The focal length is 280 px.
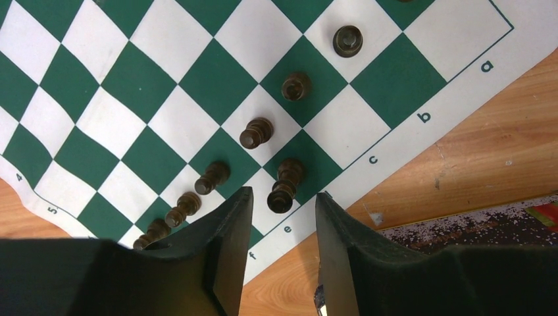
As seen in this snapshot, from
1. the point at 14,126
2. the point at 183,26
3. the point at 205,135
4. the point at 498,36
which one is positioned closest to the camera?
the point at 498,36

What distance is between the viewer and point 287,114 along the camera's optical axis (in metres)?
0.171

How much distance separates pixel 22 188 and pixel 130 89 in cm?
13.7

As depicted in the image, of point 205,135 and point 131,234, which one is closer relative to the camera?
point 205,135

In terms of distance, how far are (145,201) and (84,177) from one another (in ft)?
0.165

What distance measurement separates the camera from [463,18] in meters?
0.140

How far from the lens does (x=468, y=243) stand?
145 mm

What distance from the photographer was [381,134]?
165 millimetres

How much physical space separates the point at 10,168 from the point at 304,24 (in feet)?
0.819

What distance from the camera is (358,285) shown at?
0.059m

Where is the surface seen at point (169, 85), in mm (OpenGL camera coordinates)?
(-72, 47, -177)

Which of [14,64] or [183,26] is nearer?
[183,26]

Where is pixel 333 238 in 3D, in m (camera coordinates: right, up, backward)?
(0.016, -0.024, -0.090)

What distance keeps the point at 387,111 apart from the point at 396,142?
1.9cm

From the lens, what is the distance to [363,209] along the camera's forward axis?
184 mm

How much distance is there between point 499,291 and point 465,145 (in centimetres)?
15.5

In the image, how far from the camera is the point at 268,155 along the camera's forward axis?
0.181 m

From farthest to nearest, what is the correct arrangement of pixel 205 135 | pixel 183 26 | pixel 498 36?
pixel 205 135
pixel 183 26
pixel 498 36

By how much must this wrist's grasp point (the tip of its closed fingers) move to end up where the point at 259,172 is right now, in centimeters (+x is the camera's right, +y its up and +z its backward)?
(-1.5, 1.1, -3.7)

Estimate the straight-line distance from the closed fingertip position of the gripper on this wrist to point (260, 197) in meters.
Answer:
0.047

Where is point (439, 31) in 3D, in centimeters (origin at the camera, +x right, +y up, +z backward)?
(8.0, 6.6, -14.4)

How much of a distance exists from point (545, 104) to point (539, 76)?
0.015 m

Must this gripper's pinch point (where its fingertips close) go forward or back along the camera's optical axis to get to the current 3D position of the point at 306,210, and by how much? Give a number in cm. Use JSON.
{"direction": "forward", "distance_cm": 4.0}

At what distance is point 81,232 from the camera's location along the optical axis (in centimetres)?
23.1

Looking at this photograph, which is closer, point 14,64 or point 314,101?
point 314,101

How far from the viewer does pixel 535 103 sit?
14.8 centimetres

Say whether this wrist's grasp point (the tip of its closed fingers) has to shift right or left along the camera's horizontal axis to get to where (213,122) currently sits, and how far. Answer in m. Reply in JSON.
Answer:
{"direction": "left", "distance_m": 0.044}
